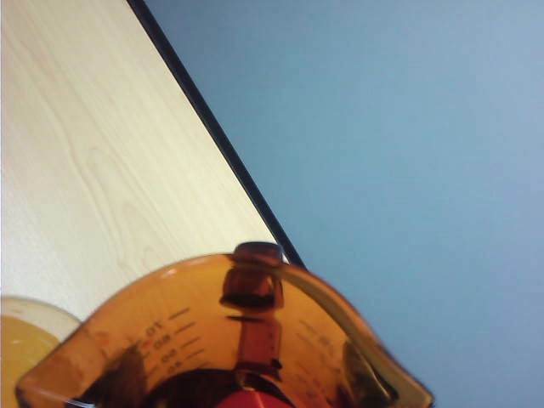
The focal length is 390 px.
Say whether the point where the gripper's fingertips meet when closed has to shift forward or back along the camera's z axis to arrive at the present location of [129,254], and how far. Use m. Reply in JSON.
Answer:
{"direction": "forward", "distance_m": 0.269}

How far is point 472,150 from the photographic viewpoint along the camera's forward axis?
138.3cm

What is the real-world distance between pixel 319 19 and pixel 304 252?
1.03 m

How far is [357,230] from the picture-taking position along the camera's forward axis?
1.73m

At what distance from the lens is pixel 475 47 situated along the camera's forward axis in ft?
4.14

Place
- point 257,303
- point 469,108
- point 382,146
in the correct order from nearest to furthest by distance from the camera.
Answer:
point 257,303, point 469,108, point 382,146

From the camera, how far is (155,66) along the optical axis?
54.1cm

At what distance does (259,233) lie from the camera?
53.3cm

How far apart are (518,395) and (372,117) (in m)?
1.31

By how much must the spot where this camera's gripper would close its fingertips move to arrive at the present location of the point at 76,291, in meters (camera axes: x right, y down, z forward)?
(-0.153, 0.035, 0.217)

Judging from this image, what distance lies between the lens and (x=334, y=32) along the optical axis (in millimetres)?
1473

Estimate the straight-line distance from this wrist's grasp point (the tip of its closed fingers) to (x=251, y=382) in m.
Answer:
0.02

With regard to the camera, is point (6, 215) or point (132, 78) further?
point (132, 78)

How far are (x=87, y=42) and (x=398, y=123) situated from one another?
1228 mm

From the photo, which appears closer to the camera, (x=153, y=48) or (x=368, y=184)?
(x=153, y=48)

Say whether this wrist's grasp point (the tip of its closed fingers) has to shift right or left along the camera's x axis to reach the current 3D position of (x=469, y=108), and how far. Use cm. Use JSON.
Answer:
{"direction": "right", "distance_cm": 67.2}

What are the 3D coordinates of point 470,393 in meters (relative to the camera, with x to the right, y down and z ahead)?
(0.859, 0.849, 1.721)

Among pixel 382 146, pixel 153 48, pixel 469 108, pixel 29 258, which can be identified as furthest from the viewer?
pixel 382 146

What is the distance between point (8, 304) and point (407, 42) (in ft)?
4.63

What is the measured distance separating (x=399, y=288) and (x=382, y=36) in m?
1.04

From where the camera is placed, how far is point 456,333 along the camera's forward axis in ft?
5.46

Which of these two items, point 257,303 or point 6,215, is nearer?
point 257,303

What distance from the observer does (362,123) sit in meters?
1.54

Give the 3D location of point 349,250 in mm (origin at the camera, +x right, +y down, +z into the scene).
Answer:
(335, 219, 1775)

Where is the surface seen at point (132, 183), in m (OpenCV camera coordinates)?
(-0.153, -0.021, 0.410)

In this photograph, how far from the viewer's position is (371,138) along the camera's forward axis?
1.55m

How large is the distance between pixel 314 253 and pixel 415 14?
1085mm
